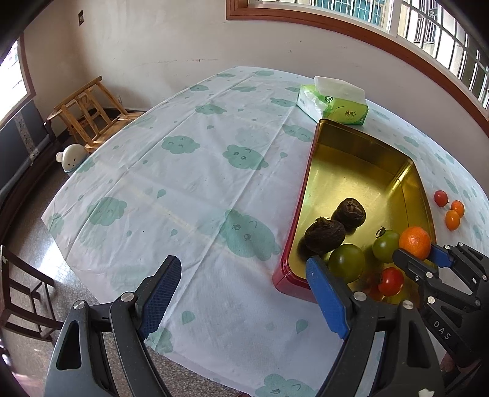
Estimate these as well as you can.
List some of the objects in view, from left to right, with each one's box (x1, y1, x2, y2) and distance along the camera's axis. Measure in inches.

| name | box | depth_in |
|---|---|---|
| gold metal tray | [288, 119, 436, 304] | 10.0 |
| green tissue pack | [297, 85, 368, 125] | 11.6 |
| dried brown mushroom | [304, 217, 346, 256] | 6.0 |
| green tomato | [328, 244, 366, 284] | 5.5 |
| dried brown mushroom | [332, 198, 366, 231] | 7.1 |
| green tomato | [372, 227, 400, 264] | 6.0 |
| red tomato | [378, 267, 404, 297] | 5.1 |

